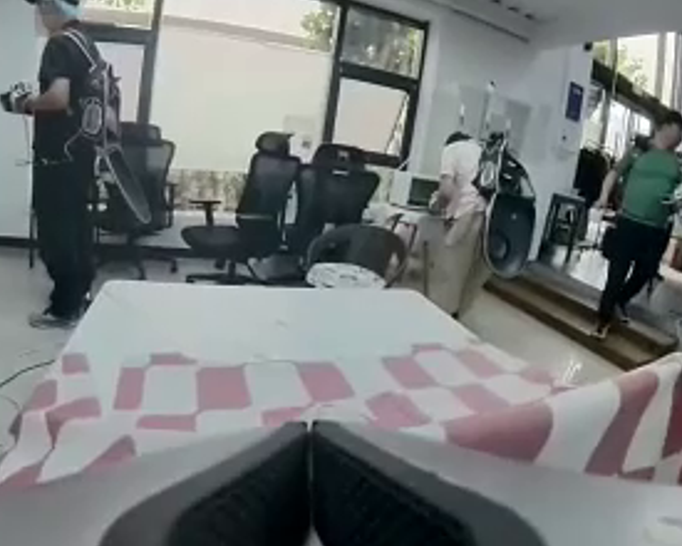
Question: Tell me the distance from the viewpoint to the spot at (x=370, y=269). In centimeters, please.
Answer: About 212 centimeters from the camera.

Question: Could you check which is nearer to the camera, the spot at (x=16, y=237) or the spot at (x=571, y=266)?
Answer: That's the spot at (x=16, y=237).

Question: I need the actual distance from the spot at (x=571, y=266) to the spot at (x=370, y=269), not the on-screen one. In centimeters, please.
Answer: Approximately 308 centimeters.

Question: The spot at (x=514, y=45) vs the spot at (x=303, y=410), which is nearer the lens?
Answer: Pretty sure it's the spot at (x=303, y=410).

